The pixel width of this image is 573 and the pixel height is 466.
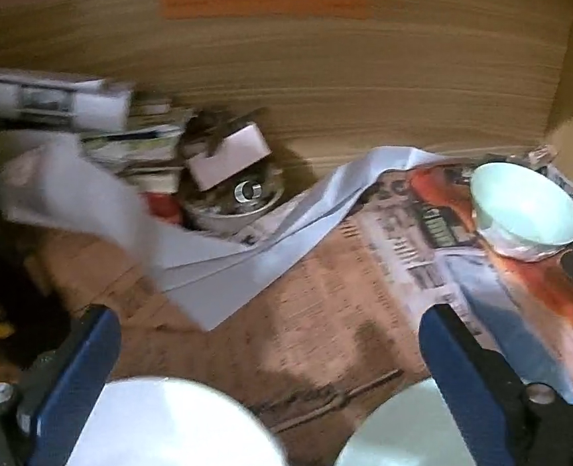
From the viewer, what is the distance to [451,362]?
92mm

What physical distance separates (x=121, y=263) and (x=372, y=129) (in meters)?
0.322

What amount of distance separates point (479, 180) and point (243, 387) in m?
0.338

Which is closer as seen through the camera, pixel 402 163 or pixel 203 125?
pixel 203 125

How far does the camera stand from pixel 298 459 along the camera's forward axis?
23.6 centimetres

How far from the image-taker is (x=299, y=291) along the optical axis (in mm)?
356

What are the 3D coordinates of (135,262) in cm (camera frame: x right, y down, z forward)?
(-12.1, 2.5, 31.2)

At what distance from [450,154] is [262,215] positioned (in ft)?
0.940

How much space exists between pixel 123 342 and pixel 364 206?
0.962 ft

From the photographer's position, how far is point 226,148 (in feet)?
1.206

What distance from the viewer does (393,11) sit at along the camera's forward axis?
1.243ft

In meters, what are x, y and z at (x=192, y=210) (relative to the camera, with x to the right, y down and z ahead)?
(-0.089, -0.021, 0.378)

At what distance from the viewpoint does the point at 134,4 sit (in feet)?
1.075

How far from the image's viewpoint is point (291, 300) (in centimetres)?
34.8

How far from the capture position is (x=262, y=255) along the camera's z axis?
1.251ft

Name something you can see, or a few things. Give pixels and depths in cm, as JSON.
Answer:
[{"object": "worktop", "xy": [337, 299], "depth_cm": 35.2}]

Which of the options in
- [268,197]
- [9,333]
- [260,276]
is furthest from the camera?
[268,197]

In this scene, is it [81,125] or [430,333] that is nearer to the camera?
[430,333]
